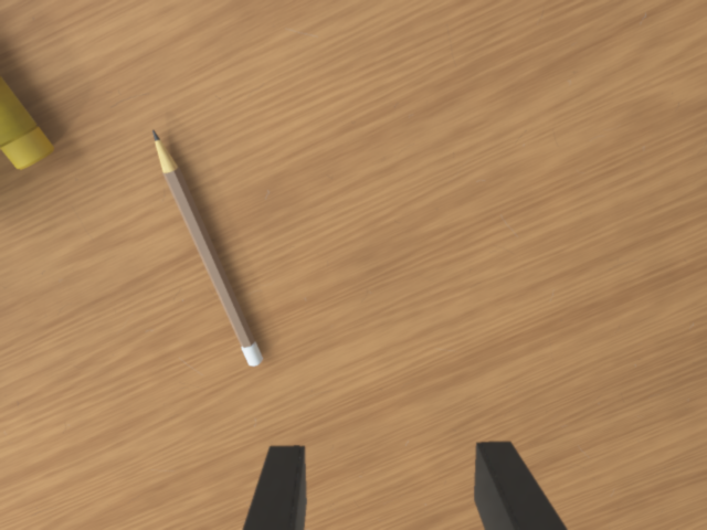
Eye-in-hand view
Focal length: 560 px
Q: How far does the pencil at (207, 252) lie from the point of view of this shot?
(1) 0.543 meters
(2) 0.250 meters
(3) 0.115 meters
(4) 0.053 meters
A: (2) 0.250 meters
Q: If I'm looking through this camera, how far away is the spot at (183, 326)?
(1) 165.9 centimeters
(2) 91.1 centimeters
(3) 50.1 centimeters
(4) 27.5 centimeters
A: (4) 27.5 centimeters
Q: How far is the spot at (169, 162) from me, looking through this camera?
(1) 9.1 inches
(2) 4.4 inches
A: (1) 9.1 inches
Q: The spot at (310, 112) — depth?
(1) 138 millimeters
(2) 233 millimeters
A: (2) 233 millimeters
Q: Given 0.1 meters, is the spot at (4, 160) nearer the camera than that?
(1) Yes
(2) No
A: (2) No
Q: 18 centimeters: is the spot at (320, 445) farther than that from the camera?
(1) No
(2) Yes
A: (2) Yes
